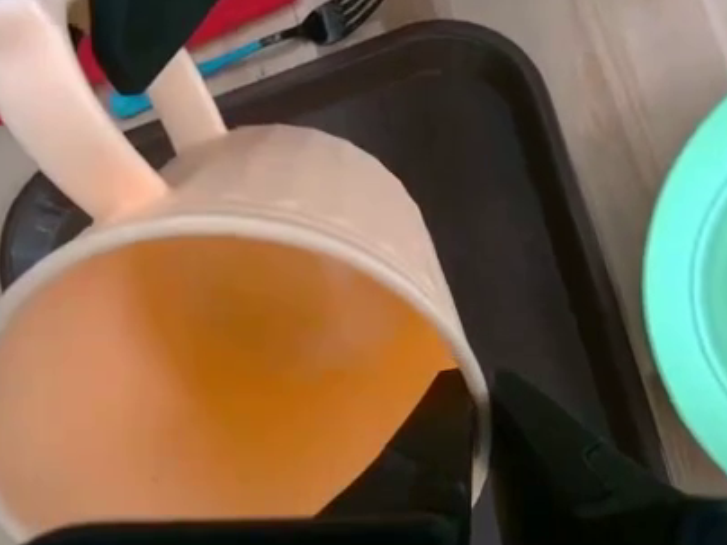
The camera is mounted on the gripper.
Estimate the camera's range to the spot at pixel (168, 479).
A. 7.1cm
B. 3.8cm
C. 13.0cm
C.

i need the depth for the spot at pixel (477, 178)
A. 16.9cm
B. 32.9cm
B.

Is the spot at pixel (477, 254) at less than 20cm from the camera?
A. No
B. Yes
A.

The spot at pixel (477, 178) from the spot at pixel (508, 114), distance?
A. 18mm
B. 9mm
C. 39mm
C.

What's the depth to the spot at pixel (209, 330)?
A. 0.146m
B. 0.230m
A.

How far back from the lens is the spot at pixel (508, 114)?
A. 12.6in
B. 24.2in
A.

